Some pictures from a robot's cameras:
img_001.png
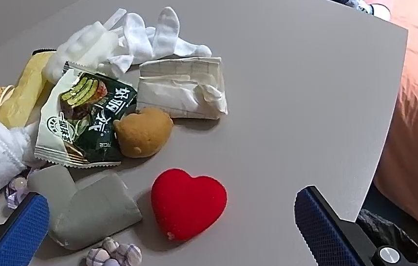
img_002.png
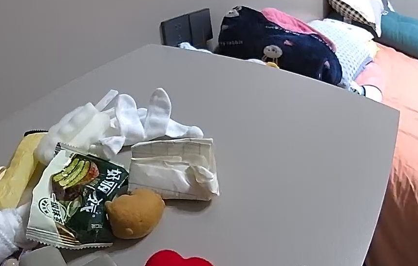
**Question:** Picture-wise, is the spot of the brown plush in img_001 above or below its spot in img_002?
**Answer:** Above.

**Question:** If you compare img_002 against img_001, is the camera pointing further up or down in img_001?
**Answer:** Down.

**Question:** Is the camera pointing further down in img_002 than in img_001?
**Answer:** No.

